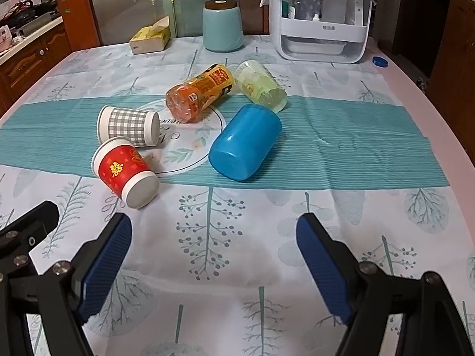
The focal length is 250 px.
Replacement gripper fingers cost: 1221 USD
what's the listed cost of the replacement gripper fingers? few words 1221 USD
How wide must the gripper open to fit around the pale green cup at column 261, row 85? 0.059 m
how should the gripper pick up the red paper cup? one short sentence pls Grip it gently around the sides so the paper doesn't crush.
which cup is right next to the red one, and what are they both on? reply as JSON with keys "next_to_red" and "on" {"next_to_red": "checked cup", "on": "table"}
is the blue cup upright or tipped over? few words tipped over on its side
